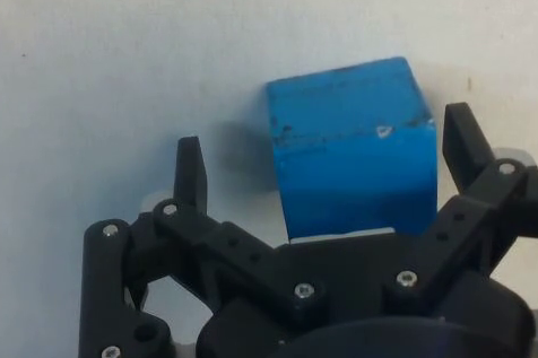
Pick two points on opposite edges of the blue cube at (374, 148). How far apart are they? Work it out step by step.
Actual span ≈ 4.8 cm
Endpoints: (275, 160), (436, 142)
Span in pixels = √((436 − 275)² + (160 − 142)²) = 162 px
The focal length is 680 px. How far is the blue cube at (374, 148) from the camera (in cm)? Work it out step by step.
Distance = focal length × actual span / span in pixels = 680 × 4.8 / 162 = 20.1 cm
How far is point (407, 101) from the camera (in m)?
0.219
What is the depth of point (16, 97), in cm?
25.2
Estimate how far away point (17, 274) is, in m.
0.307
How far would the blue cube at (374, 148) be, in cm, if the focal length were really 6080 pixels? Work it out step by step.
Distance = focal length × actual span / span in pixels = 6080 × 4.8 / 162 = 180.1 cm
